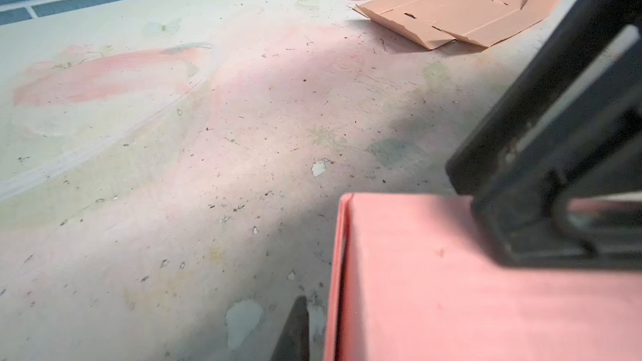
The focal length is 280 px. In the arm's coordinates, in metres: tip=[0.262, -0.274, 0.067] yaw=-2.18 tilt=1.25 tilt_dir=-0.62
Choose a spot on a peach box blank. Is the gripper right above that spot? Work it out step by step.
Peach box blank: at (427, 308)
Spot straight below the gripper: (323, 307)
Gap right in the image: about 0.019 m
Gap up in the image: about -0.013 m
Image right, in the arm's axes = (cos(yaw), sin(yaw)) = (cos(-2.18), sin(-2.18)) = (-0.572, -0.820)
Image up, in the arm's axes = (-sin(yaw), cos(yaw)) = (0.820, -0.572)
Move = gap right * image right + gap up * image up = 0.019 * (-0.572, -0.820) + (-0.013) * (0.820, -0.572) = (-0.022, -0.008) m
Goal = tip + move = (0.262, -0.274) + (-0.022, -0.008) = (0.240, -0.282) m
Distance to move = sqrt((-0.022)^2 + (-0.008)^2) = 0.023 m
Lined up (within 0.02 m)? 0.023 >= 0.02, so no
